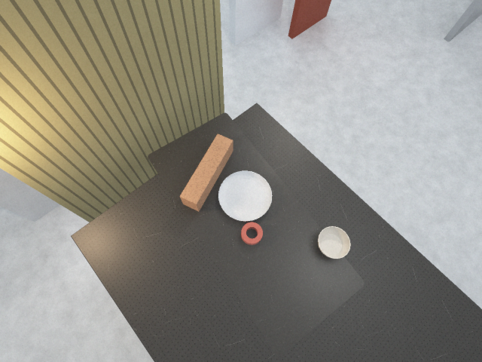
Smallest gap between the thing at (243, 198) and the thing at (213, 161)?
2.2 centimeters
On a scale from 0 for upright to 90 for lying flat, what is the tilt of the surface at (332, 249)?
90 degrees
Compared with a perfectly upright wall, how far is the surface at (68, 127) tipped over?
0 degrees
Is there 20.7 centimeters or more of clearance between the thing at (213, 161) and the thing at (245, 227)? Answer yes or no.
no
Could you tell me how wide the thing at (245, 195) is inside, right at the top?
15.1 centimeters
